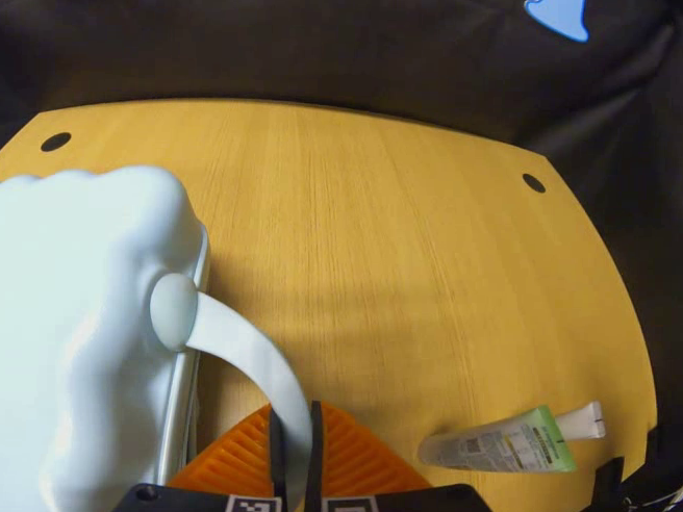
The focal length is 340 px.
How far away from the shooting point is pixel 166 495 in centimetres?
5.6

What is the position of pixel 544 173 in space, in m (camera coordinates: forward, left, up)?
(0.566, -0.413, 0.192)

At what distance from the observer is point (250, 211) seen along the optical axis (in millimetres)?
328

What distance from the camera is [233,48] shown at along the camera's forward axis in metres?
0.408

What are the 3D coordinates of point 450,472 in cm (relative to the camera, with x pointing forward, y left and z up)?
(20.8, -9.6, -19.8)

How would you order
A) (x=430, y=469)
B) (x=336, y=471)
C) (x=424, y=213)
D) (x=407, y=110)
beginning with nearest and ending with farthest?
(x=336, y=471) < (x=430, y=469) < (x=424, y=213) < (x=407, y=110)

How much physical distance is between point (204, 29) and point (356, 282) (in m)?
0.479

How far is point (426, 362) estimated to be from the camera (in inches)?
10.58

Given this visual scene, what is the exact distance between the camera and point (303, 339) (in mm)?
257

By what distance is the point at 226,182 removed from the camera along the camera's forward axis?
35.0 centimetres

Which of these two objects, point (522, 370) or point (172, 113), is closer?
point (522, 370)

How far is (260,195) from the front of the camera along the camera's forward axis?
0.347 meters

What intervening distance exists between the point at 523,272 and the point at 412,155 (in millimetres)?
245

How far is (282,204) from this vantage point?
1.132ft

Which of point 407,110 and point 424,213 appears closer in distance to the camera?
point 424,213

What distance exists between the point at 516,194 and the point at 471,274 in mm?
242

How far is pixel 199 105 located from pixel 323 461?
55.6 centimetres

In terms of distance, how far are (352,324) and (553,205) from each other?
0.459 metres

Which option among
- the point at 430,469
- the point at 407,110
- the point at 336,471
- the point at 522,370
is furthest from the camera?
the point at 407,110

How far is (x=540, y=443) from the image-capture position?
0.381 feet

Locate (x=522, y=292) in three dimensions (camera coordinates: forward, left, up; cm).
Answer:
(34.8, -21.3, -4.6)

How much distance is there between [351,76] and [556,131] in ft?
1.382

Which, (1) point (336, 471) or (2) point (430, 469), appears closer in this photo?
(1) point (336, 471)
